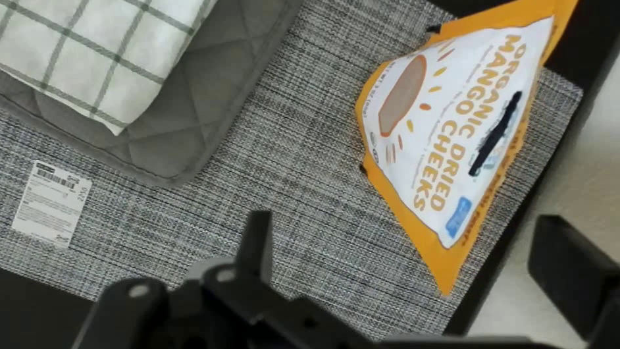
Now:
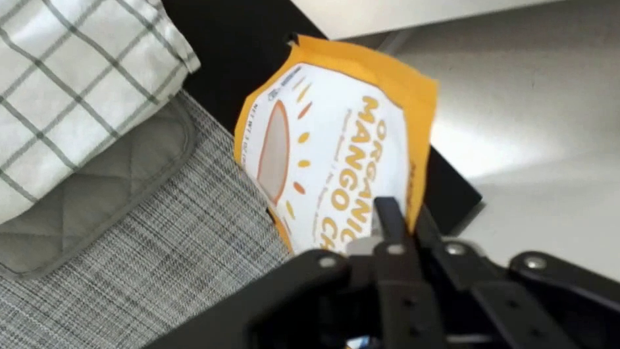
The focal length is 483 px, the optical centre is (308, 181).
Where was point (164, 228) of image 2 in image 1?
[300, 89]
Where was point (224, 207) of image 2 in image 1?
[358, 45]
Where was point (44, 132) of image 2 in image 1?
[147, 2]
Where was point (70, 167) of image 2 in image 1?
[185, 31]
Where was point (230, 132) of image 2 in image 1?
out of view
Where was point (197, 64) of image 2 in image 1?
out of view
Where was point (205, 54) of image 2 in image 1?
out of view
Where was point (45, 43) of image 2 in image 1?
out of view
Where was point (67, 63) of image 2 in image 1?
out of view
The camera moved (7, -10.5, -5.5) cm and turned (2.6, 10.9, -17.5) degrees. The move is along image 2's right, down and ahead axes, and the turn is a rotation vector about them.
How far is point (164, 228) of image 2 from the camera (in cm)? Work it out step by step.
Same point in image 1: (300, 89)
Lens distortion: small
Corrected for the turn = (300, 89) rotated by (-2.6, -10.9, 17.5) degrees = (234, 98)
Disparity in y = 98 - 228 = -130 px
Pixels from centre = 98 - 181 = -83 px
Depth = (focal length * move down - pixels from centre * move ahead) / disparity = (483 * (-10.5) - (-83) * (-5.5)) / (-130) = (-5071.5 - 456.5) / (-130) = -5528 / (-130) = 42.5 cm
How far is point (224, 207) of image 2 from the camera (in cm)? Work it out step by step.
Same point in image 1: (358, 45)
Lens distortion: small
Corrected for the turn = (358, 45) rotated by (-2.6, -10.9, 17.5) degrees = (302, 76)
Disparity in y = 76 - 207 = -131 px
Pixels from centre = 76 - 181 = -105 px
Depth = (focal length * move down - pixels from centre * move ahead) / disparity = (483 * (-10.5) - (-105) * (-5.5)) / (-131) = (-5071.5 - 577.5) / (-131) = -5649 / (-131) = 43.1 cm
